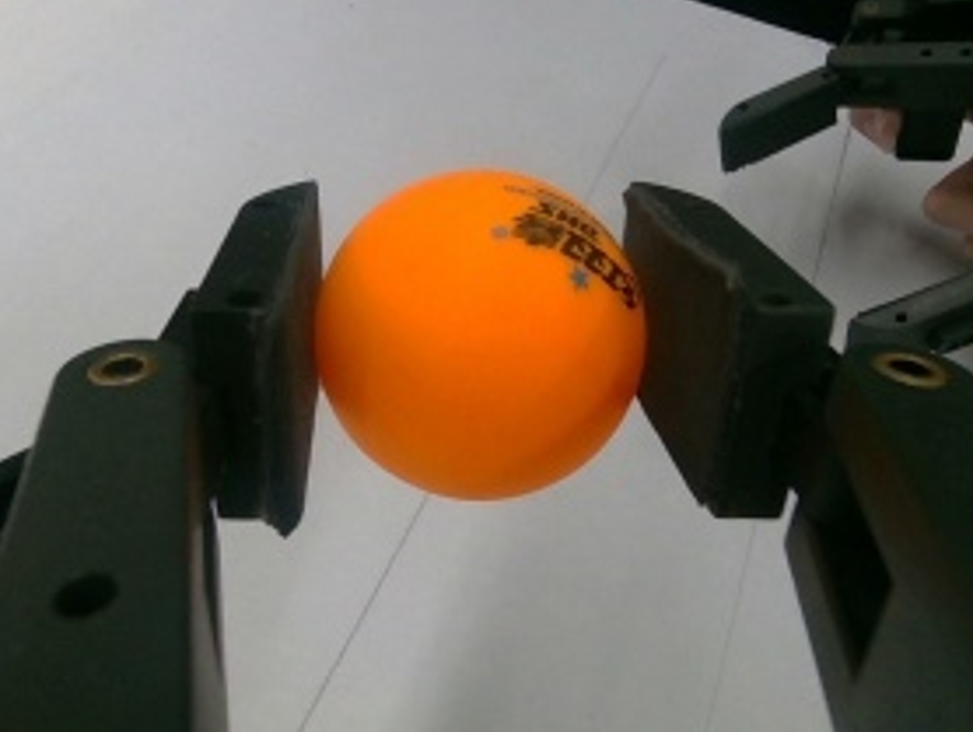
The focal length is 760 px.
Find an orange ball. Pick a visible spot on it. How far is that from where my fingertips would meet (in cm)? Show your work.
Where the fingertips would meet: at (456, 278), depth ≈ 10.8 cm
Orange ball: at (481, 309), depth ≈ 9.1 cm
Ahead = object depth − fingertip depth = 9.1 − 10.8 = -1.7 cm
Right of the fingertips ≈ 0.2 cm
Down from the fingertips ≈ 0.4 cm
Straight-line distance = √(ahead² + right² + down²) = √((-1.7)² + 0.2² + 0.4²) = 1.8 cm
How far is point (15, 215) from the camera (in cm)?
27.7
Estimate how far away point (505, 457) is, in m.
0.094
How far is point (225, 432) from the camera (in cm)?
8.5
